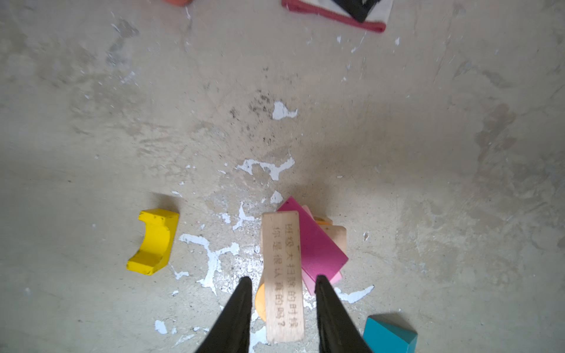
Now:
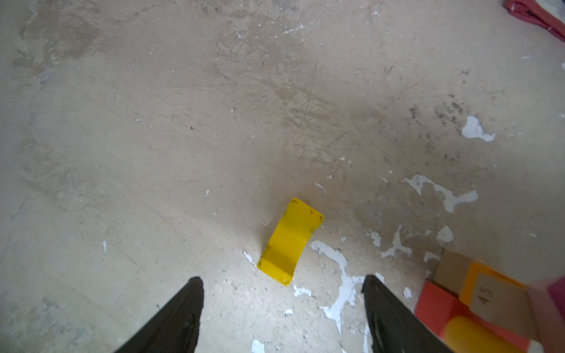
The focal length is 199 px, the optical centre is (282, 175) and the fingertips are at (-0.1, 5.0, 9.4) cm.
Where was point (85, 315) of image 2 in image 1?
[28, 345]
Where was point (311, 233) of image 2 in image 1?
[174, 230]
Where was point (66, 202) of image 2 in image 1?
out of view
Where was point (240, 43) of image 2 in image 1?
[89, 102]
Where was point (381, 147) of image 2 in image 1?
[215, 148]
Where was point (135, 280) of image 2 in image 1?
[57, 308]
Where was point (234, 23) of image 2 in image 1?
[80, 88]
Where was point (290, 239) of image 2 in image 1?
[155, 240]
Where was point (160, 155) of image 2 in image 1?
[51, 209]
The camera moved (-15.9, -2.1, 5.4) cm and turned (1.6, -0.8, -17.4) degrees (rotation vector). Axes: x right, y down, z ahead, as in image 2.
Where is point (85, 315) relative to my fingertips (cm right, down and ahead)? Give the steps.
Match in image 1: (28, 345)
Lens distortion: small
Without the rotation = (28, 345) rotated by (-1.6, 0.8, 17.4) degrees = (-9, 267)
Shift in x = -9 - 85 = -94 px
Pixels from centre = -9 - 282 = -291 px
Depth = (focal length * move right - pixels from centre * move ahead) / shift = (199 * (-15.9) - (-291) * 5.4) / (-94) = (-3164.1 - (-1571.4)) / (-94) = -1592.7 / (-94) = 16.9 cm
Right of the camera ~ -16.8 cm
Down from the camera ~ 11.1 cm
Offset = (right, down, depth) - fingertips = (-16.8, 11.1, 16.9) - (-0.1, 5.0, 9.4) = (-16.7, 6.1, 7.5) cm
Would closing now pinch that exact spot? no
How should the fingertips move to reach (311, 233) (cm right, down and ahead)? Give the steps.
Match in image 1: (174, 230)
Lens distortion: small
Without the rotation = (174, 230) rotated by (-1.6, 0.8, 17.4) degrees = (165, 201)
Shift in x = 165 - 311 = -146 px
Pixels from centre = 165 - 282 = -117 px
Depth = (focal length * move right - pixels from centre * move ahead) / shift = (199 * (-15.9) - (-117) * 5.4) / (-146) = (-3164.1 - (-631.8)) / (-146) = -2532.3 / (-146) = 17.3 cm
Right of the camera ~ 2.5 cm
Down from the camera ~ 4.7 cm
Offset = (right, down, depth) - fingertips = (2.5, 4.7, 17.3) - (-0.1, 5.0, 9.4) = (2.6, -0.3, 7.9) cm
Would closing now pinch that exact spot? no
